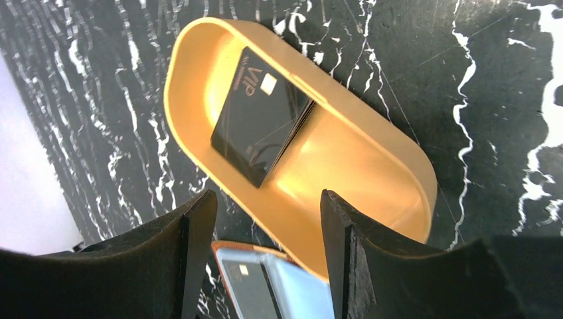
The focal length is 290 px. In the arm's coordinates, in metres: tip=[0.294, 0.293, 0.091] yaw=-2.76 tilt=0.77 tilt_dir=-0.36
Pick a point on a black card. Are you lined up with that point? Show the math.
Black card: pixel (266, 106)
Spot straight below the gripper: (324, 158)
Error right in the picture ~ -0.033 m
Error up in the picture ~ 0.036 m
Picture right, in the arm's axes = (cos(yaw), sin(yaw)) = (cos(-2.76), sin(-2.76)) = (-0.928, -0.372)
Picture up, in the arm's axes = (-sin(yaw), cos(yaw)) = (0.372, -0.928)
Move = error right * picture right + error up * picture up = -0.033 * (-0.928, -0.372) + 0.036 * (0.372, -0.928) = (0.044, -0.021) m
Target = tip + move = (0.294, 0.293) + (0.044, -0.021) = (0.338, 0.272) m
Length of the move = sqrt(0.044**2 + (-0.021)**2) = 0.049 m
Lined up (within 0.02 m)? 0.049 >= 0.02, so no
